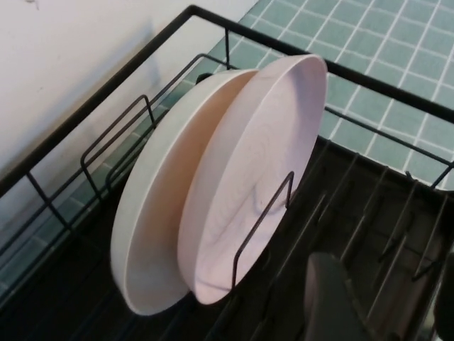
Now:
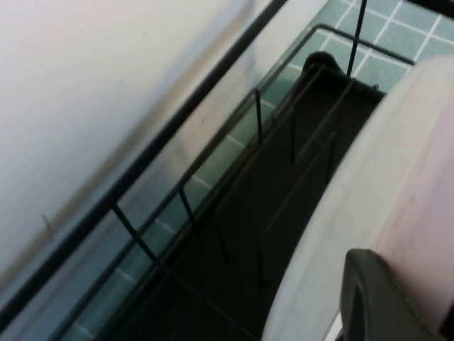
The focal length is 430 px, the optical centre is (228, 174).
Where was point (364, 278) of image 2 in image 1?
on the gripper
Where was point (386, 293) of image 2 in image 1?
on the gripper
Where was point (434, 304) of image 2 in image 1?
on the gripper
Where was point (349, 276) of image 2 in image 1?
on the gripper
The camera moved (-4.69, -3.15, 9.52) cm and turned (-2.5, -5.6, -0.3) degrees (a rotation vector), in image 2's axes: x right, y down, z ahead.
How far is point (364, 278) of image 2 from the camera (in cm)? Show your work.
Same point in image 1: it moves with the camera, so can't triangulate
Depth ≈ 9.6 cm
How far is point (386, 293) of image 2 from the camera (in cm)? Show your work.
Same point in image 1: it moves with the camera, so can't triangulate
Depth ≈ 8.9 cm
